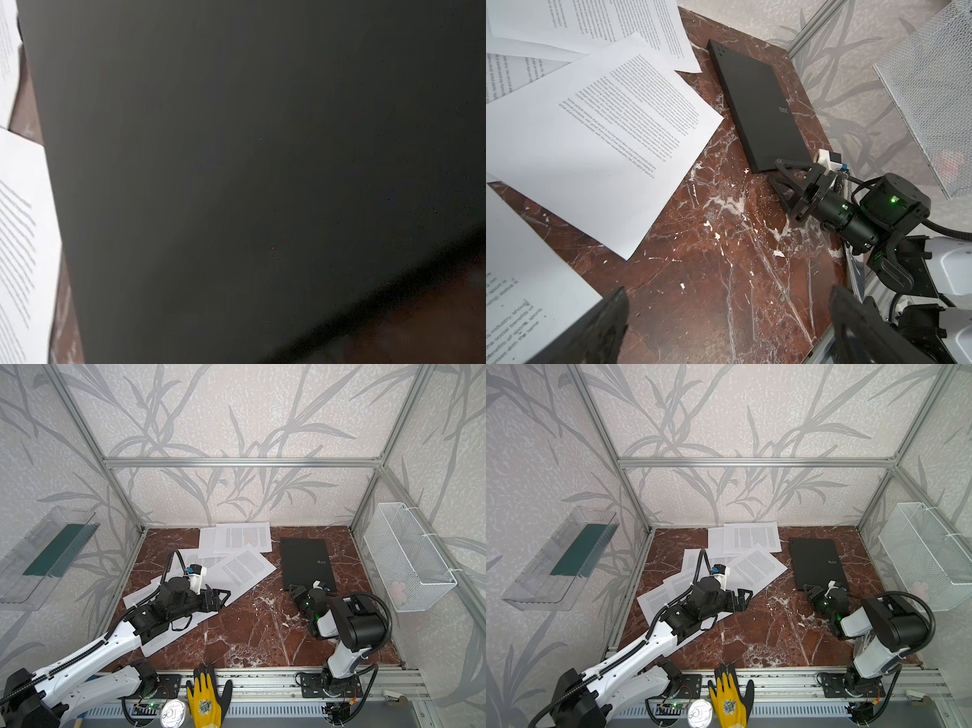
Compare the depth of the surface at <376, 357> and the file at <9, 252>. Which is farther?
the file at <9, 252>
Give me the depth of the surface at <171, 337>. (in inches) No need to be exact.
4 in
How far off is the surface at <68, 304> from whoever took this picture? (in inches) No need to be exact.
8 in
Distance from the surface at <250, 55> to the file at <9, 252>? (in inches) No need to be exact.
10 in
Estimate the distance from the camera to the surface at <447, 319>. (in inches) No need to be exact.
3 in
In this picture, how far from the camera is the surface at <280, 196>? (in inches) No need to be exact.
3 in
